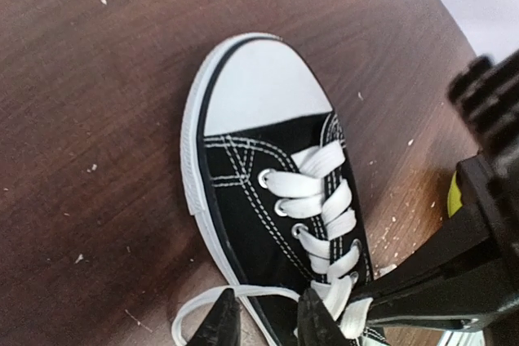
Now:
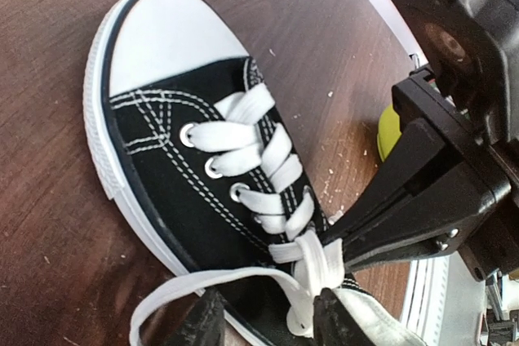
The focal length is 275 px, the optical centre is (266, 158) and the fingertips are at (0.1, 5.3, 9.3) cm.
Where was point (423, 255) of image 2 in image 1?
[446, 328]
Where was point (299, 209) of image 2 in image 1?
[343, 258]
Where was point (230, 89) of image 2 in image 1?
[307, 143]
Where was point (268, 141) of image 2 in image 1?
[330, 195]
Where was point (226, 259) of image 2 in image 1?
[274, 283]
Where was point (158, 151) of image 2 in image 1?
[238, 188]
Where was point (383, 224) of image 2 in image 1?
[412, 297]
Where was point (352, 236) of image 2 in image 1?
[383, 299]
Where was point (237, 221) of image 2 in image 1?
[293, 254]
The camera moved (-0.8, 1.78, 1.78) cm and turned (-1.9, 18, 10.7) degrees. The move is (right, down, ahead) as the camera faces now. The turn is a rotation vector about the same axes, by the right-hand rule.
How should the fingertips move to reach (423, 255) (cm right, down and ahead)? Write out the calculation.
In image 1: (446, 328)
Lens distortion: too large to triangulate
Depth by eye: about 11.2 cm
Right of the camera: about 7.5 cm
Down from the camera: about 4.7 cm
From the fingertips = (right, down, depth) - fingertips = (7.5, 4.7, 11.2) - (0.1, 5.3, 9.3) = (7.4, -0.6, 1.9) cm
Between the fingers? no
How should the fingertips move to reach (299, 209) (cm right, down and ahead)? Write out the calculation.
In image 1: (343, 258)
Lens distortion: too large to triangulate
Depth by eye: about 11.3 cm
Right of the camera = (x - centre x) * depth / focal length = (299 - 266) * 11.3 / 275 = 1.4 cm
Down from the camera = (y - centre y) * depth / focal length = (209 - 158) * 11.3 / 275 = 2.1 cm
From the fingertips = (right, down, depth) - fingertips = (1.4, 2.1, 11.3) - (0.1, 5.3, 9.3) = (1.3, -3.2, 2.0) cm
Between the fingers? no
